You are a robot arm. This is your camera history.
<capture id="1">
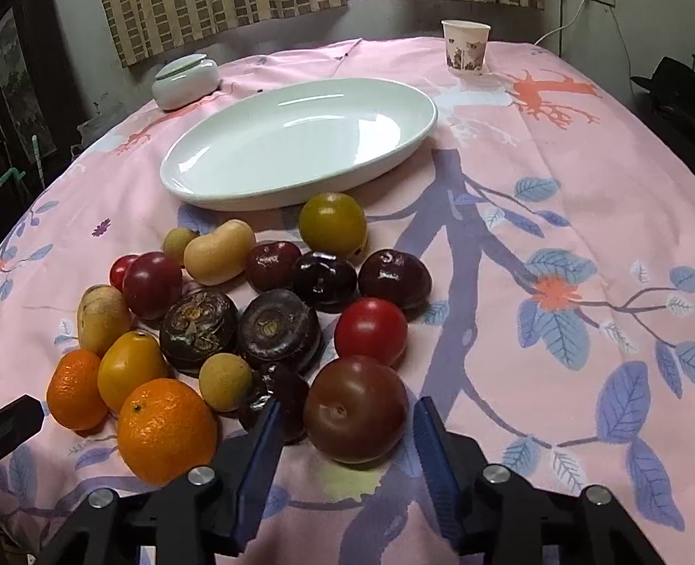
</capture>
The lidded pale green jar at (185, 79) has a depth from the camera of 53 centimetres.
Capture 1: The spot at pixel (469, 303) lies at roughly 18 centimetres from the camera.
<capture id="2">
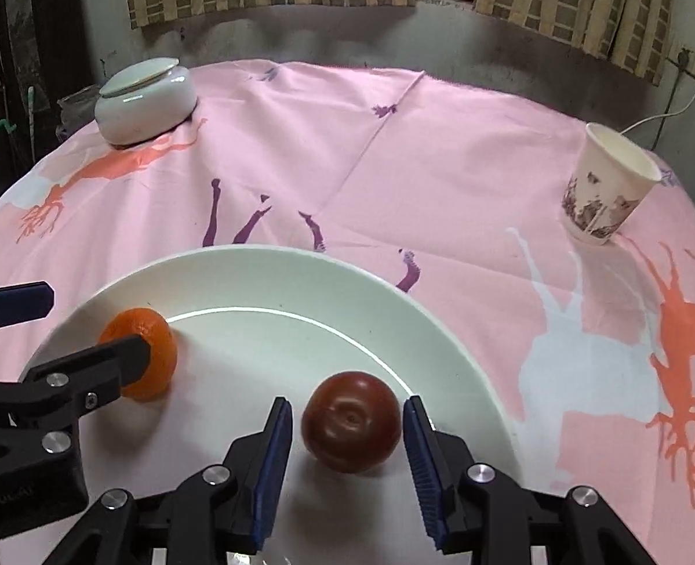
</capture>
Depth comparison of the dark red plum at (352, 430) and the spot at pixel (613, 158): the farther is the spot at pixel (613, 158).
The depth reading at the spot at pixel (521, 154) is 32 centimetres.
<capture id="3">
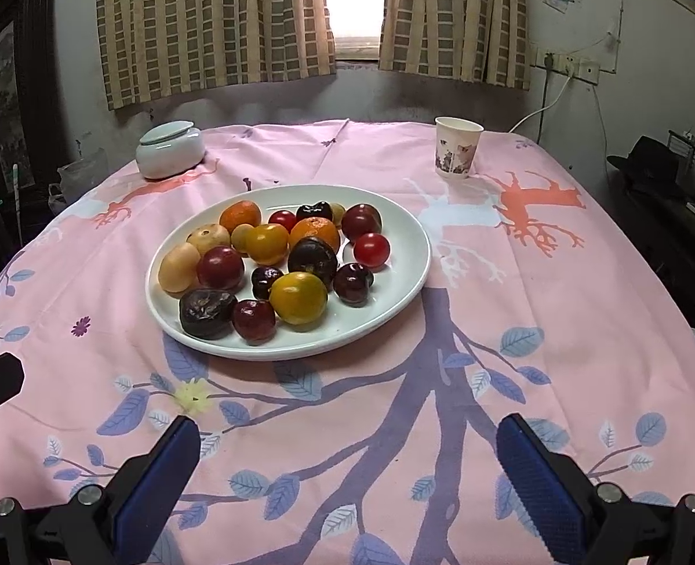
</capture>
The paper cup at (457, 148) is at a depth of 47 centimetres.
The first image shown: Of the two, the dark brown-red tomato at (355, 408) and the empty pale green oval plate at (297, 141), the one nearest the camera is the dark brown-red tomato.
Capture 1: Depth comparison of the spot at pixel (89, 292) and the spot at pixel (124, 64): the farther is the spot at pixel (124, 64).
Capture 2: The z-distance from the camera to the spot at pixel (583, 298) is 20 centimetres.
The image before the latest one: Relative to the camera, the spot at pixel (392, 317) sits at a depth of 16 centimetres.
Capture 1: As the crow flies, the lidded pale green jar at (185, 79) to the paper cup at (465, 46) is 48 centimetres.
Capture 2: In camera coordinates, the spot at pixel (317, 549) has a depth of 12 centimetres.
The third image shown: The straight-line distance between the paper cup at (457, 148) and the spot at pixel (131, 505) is 52 centimetres.
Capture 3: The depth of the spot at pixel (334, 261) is 29 centimetres.
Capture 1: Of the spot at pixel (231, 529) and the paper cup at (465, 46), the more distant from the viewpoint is the paper cup at (465, 46).
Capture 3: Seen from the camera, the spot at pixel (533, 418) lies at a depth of 20 centimetres.
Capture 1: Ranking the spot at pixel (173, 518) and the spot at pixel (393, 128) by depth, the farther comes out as the spot at pixel (393, 128).
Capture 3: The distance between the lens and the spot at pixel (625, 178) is 94 centimetres.
